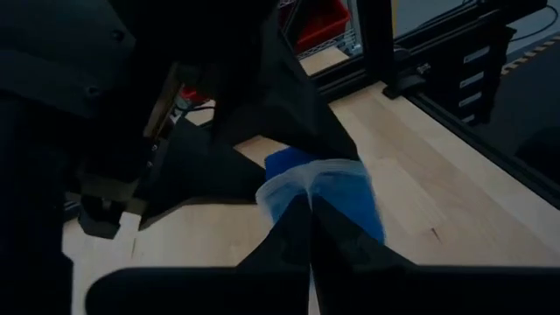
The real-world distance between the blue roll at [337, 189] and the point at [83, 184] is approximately 4.1 inches.
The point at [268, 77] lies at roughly 4.1 inches from the camera.
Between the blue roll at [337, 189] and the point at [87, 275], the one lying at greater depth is the point at [87, 275].
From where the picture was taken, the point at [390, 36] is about 15.9 inches away.
